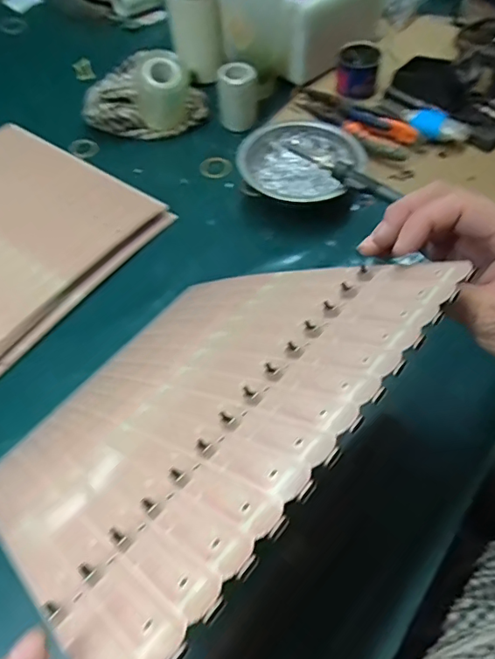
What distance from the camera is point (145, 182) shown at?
581 mm

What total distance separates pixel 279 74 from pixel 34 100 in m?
0.322

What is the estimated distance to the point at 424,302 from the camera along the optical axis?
251mm

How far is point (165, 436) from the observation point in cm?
27.0

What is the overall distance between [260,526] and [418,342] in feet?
0.354

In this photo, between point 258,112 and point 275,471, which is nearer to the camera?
point 275,471

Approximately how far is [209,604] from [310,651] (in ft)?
0.720

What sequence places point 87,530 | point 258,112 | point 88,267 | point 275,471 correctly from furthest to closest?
point 258,112
point 88,267
point 87,530
point 275,471

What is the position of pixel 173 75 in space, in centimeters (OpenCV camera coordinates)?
(-8.3, -28.5, 57.7)

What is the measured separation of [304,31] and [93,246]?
0.351 meters

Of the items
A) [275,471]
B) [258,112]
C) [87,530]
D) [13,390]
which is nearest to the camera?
[275,471]

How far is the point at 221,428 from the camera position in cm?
24.8

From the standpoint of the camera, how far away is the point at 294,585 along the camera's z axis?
356mm

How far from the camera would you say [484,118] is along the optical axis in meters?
0.587

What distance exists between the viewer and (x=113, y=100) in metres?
0.593

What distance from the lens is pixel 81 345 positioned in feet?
1.510

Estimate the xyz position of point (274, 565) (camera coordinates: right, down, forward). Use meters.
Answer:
(0.019, 0.165, 0.359)

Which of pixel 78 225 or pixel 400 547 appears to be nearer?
pixel 400 547

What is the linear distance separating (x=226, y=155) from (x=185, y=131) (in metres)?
0.069

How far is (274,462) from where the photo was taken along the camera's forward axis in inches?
8.27

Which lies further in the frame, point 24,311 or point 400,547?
point 24,311

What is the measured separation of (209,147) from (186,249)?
0.160 meters

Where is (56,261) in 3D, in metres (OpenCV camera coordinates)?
(-0.180, -0.064, 0.483)
